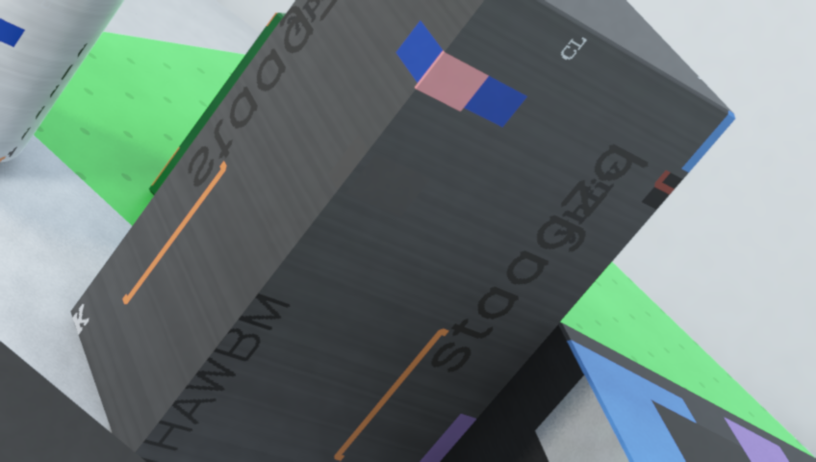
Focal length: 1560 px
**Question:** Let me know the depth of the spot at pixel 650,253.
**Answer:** 148.4 inches.

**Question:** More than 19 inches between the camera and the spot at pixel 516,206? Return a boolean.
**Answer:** false

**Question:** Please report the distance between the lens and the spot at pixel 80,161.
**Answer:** About 20.2 inches.

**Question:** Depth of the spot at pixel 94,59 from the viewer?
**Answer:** I'd say 23.3 inches.

